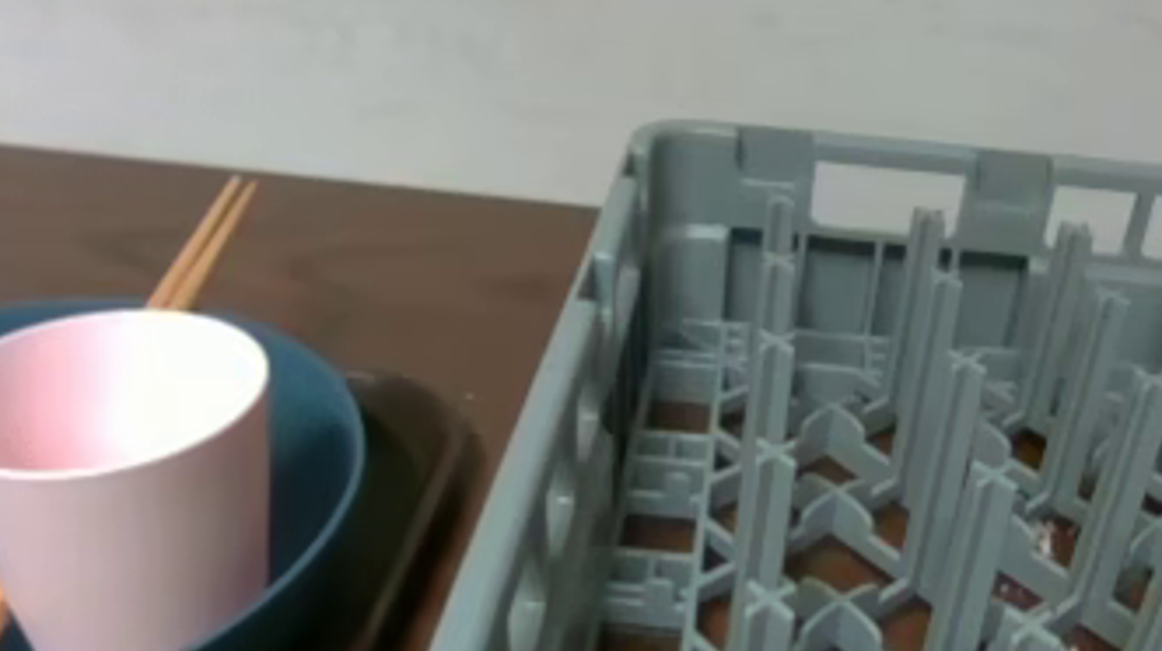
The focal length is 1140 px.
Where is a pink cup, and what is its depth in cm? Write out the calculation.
Position in the image: (96, 425)
Edge pixels: (53, 322), (213, 629)
Size in pixels = √((213 - 53)² + (629 - 322)²) = 346 px
Real size ≈ 9.0 cm
Distance from the camera = focal length · real size / size in pixels = 1140 · 9.0 / 346 = 29.7 cm
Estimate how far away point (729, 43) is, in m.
0.56
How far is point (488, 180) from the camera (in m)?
0.60
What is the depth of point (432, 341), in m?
0.48
